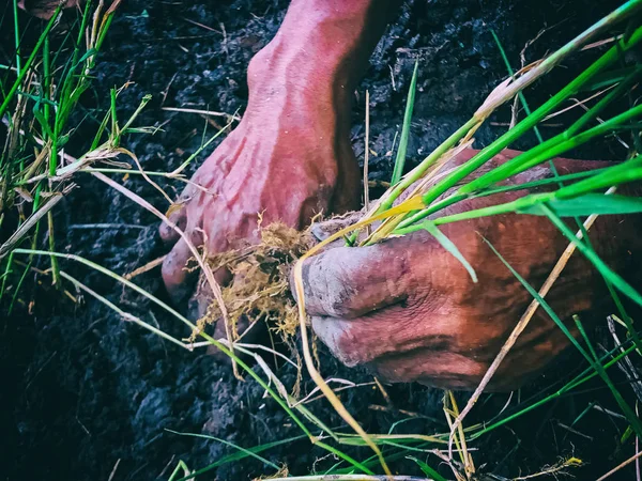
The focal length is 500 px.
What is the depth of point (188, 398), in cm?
35.2
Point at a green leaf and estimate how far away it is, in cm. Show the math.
Pixel: (406, 129)
Opposite edges: (394, 184), (417, 60)
Apparent span = √((417 - 394)² + (184 - 60)²) = 126 px
Real span ≈ 6.5 cm
Distance = focal length · real span / apparent span = 500 · 6.5 / 126 = 25.8 cm
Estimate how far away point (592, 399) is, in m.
0.342
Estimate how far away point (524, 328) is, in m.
0.239
